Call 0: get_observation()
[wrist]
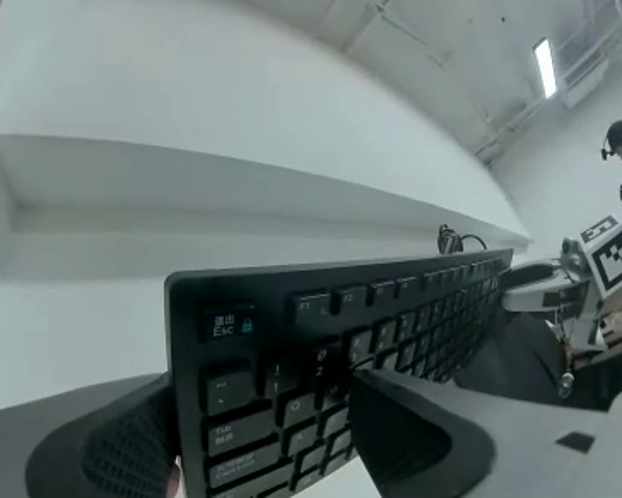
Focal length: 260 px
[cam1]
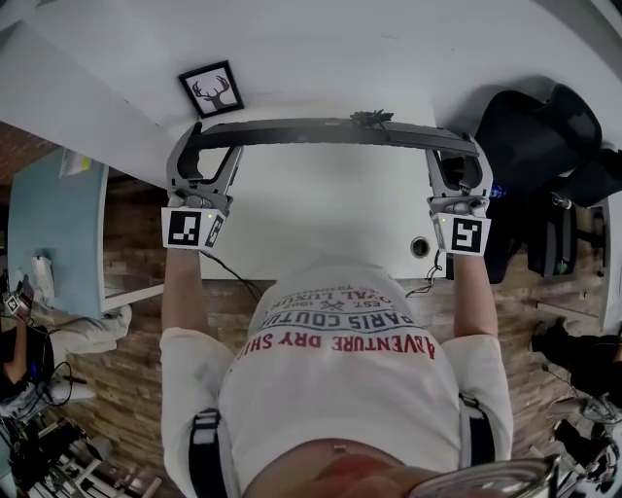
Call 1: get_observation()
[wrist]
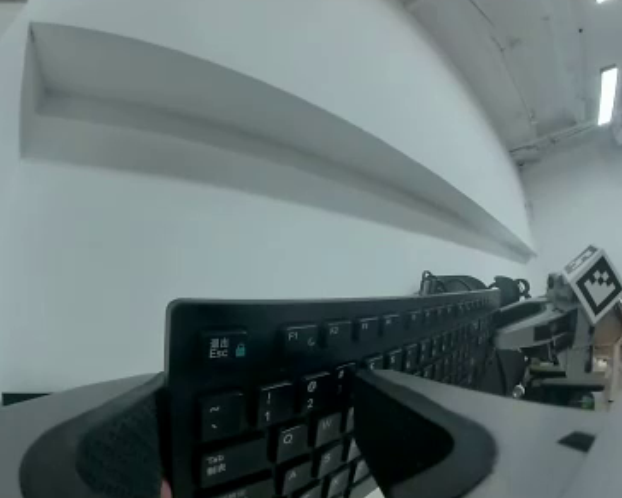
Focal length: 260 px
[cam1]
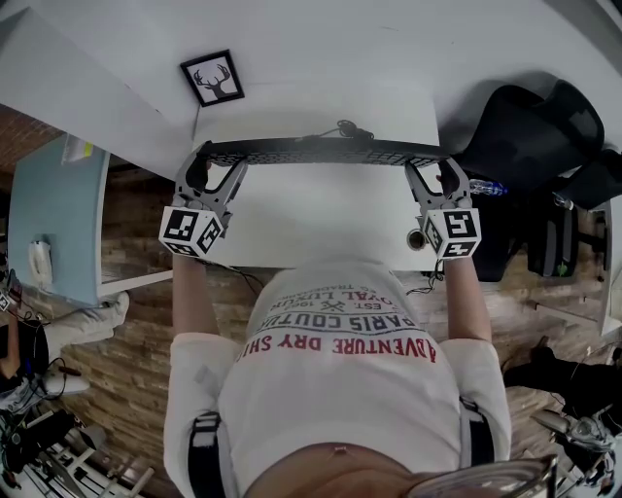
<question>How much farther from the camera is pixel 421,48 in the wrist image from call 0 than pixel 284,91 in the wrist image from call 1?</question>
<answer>1.489 m</answer>
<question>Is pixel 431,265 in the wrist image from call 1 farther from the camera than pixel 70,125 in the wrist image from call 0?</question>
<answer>Yes</answer>
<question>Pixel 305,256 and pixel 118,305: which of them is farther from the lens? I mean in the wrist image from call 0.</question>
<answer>Pixel 305,256</answer>
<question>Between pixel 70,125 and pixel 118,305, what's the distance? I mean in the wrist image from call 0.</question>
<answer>0.275 m</answer>
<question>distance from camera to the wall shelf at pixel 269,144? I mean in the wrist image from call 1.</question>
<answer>0.579 m</answer>
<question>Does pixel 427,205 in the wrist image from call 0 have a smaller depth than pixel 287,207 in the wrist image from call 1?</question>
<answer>No</answer>
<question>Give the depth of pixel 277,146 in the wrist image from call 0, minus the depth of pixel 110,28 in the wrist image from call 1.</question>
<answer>0.249 m</answer>
